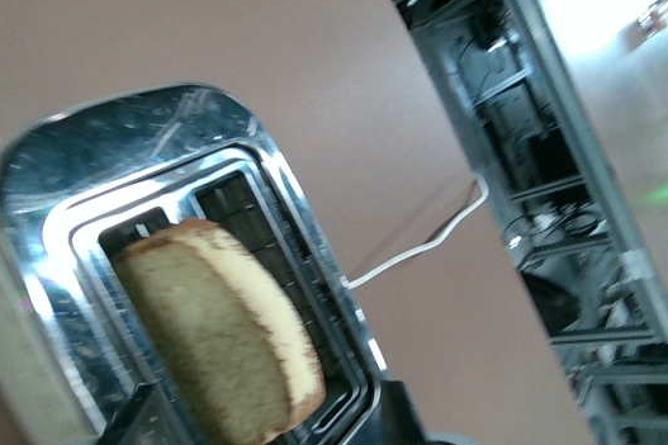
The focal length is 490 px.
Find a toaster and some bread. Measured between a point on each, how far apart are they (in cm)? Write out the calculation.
Toaster: pixel (86, 169), depth: about 20.8 cm
Bread: pixel (222, 345), depth: about 19.7 cm
Offset across the image: about 9.4 cm
Depth offset = 20.8 - 19.7 = 1.1 cm
Distance = sqrt(offset across the image^2 + depth offset^2) = sqrt(9.4^2 + 1.1^2) = 9.5 cm
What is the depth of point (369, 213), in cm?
59.3
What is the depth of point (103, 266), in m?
0.203
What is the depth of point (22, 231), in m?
0.189
